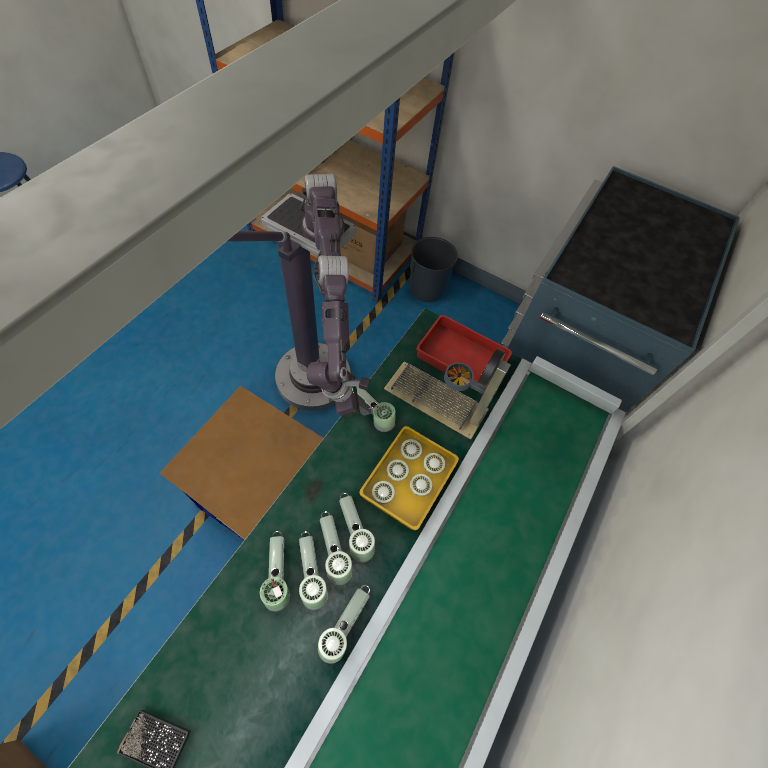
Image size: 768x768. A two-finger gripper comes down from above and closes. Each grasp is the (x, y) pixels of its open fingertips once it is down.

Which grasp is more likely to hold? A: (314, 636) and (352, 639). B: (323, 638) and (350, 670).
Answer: A

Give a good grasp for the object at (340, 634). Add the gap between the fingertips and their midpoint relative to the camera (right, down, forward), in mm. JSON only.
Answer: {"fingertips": [[318, 659], [346, 629]], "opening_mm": 82, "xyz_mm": [-113, 576, 1044]}

